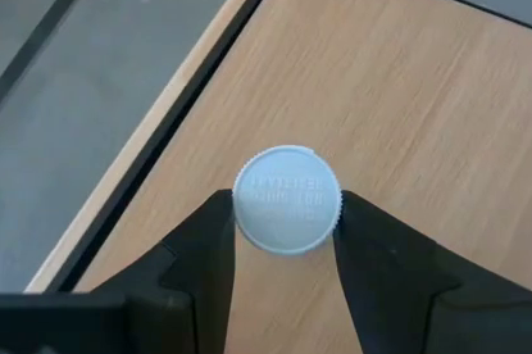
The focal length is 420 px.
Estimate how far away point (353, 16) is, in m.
0.177
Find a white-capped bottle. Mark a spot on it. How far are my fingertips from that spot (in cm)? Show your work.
Where the fingertips would meet: pixel (285, 208), depth ≈ 11.0 cm
White-capped bottle: pixel (289, 199), depth ≈ 9.8 cm
Ahead = object depth − fingertip depth = 9.8 − 11.0 = -1.2 cm
Right of the fingertips ≈ 0.0 cm
Down from the fingertips ≈ -0.4 cm
Distance = √(ahead² + right² + down²) = √((-1.2)² + 0.0² + (-0.4)²) = 1.3 cm
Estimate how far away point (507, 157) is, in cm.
14.7
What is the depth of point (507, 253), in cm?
14.0
